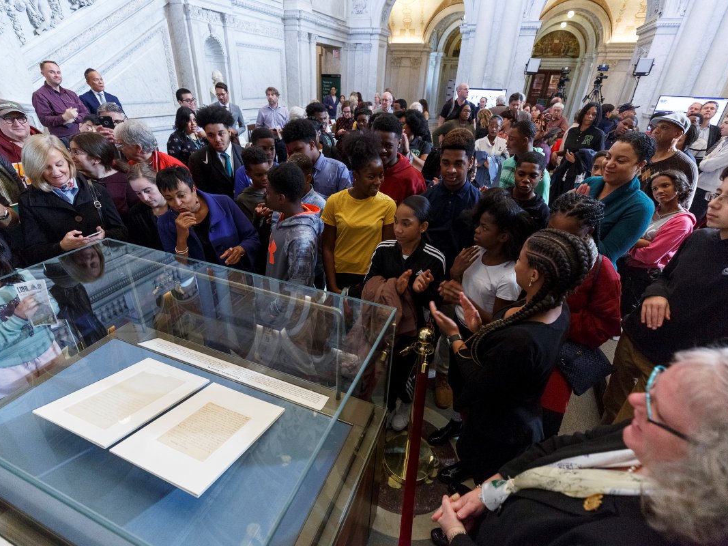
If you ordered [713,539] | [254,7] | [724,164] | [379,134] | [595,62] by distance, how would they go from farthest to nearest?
[595,62] > [254,7] > [724,164] > [379,134] > [713,539]

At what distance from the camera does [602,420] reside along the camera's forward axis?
227 centimetres

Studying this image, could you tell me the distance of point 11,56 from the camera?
4.43m

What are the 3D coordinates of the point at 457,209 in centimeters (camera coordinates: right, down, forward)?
(65, -45, 240)

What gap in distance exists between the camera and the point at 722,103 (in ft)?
27.2

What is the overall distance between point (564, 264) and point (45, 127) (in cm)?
649

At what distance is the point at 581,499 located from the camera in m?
0.84

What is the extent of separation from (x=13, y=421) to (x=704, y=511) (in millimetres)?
1974

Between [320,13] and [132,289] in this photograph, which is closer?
[132,289]

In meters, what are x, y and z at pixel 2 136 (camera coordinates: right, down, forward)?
(-3.18, -1.20, 2.95)

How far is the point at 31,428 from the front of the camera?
3.92ft

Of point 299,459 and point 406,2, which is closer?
point 299,459

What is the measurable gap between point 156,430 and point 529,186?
2419mm

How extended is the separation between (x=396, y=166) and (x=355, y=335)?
186cm

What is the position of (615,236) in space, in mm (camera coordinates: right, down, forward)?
(1685, -246, 2328)

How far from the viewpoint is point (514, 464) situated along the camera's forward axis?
3.86 feet

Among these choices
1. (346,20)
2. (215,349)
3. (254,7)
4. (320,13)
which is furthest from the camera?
(346,20)

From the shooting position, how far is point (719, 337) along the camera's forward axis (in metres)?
1.69

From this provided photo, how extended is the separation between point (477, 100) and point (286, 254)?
9.83 metres

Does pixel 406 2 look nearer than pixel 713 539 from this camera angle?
No

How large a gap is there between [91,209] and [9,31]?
4.49 metres

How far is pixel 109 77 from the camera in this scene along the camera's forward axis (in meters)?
6.03

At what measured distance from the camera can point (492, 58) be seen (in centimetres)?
1022
